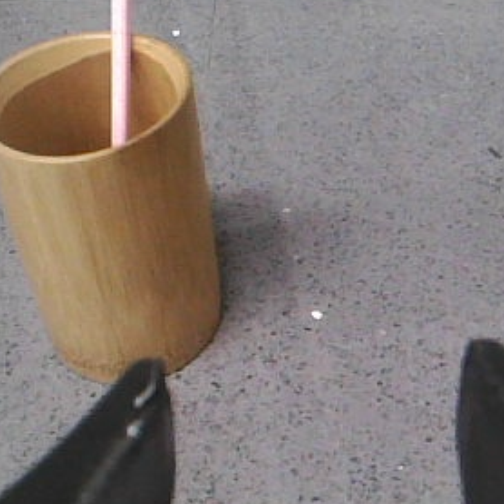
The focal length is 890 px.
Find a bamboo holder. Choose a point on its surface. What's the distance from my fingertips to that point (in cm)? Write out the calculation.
Where the fingertips would meet: pixel (330, 418), depth: about 11.7 cm
Bamboo holder: pixel (109, 222), depth: about 31.8 cm
Forward = object depth - fingertip depth = 31.8 - 11.7 = 20.1 cm
Right of the fingertips: about -7.4 cm
Down from the fingertips: about -1.4 cm
Straight-line distance = sqrt(forward^2 + right^2 + down^2) = sqrt(20.1^2 + (-7.4)^2 + (-1.4)^2) = 21.5 cm
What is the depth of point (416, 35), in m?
0.595
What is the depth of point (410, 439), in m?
0.363
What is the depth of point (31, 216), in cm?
32.0
